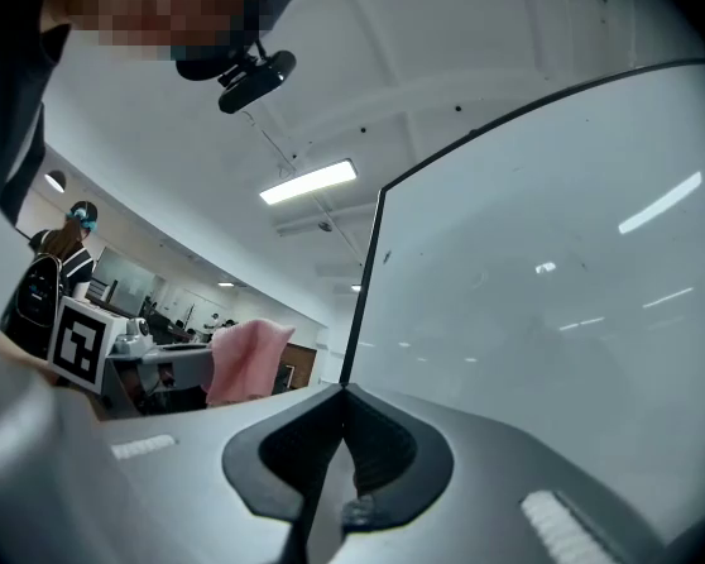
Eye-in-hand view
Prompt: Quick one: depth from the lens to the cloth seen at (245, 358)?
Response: About 18.4 cm.

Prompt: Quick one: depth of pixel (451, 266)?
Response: About 22.5 cm.

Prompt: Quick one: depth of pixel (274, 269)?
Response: About 373.6 cm.

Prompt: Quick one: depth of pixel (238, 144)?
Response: About 215.9 cm.

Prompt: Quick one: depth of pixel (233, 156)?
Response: About 231.2 cm.

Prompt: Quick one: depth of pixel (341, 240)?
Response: About 373.9 cm.

